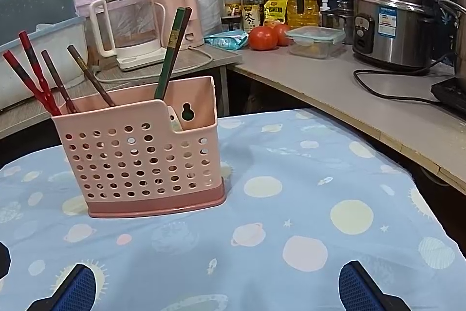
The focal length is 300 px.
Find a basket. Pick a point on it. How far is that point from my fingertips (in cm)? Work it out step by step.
Where the fingertips would meet: pixel (221, 267), depth ≈ 12.9 cm
Basket: pixel (133, 166), depth ≈ 33.8 cm
Ahead = object depth − fingertip depth = 33.8 − 12.9 = 20.9 cm
Right of the fingertips ≈ -9.8 cm
Down from the fingertips ≈ -5.6 cm
Total distance = √(ahead² + right² + down²) = √(20.9² + (-9.8)² + (-5.6)²) = 23.8 cm
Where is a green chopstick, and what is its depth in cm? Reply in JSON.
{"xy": [182, 15], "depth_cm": 23.7}
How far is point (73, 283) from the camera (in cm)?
9.2
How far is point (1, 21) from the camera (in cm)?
64.6
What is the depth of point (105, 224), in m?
0.37
